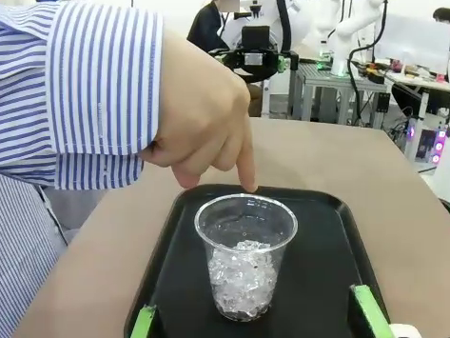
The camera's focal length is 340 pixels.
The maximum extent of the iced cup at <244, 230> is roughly 11.8 cm.
